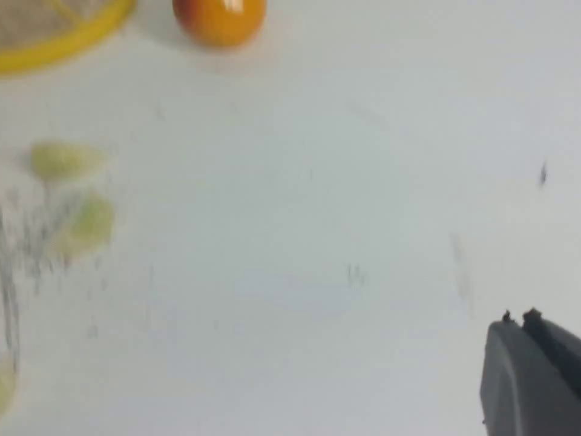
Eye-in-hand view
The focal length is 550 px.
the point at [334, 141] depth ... 41.3cm.
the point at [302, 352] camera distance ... 31.2cm.
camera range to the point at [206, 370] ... 31.1cm.
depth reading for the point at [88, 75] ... 49.2cm.
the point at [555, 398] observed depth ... 8.3cm.
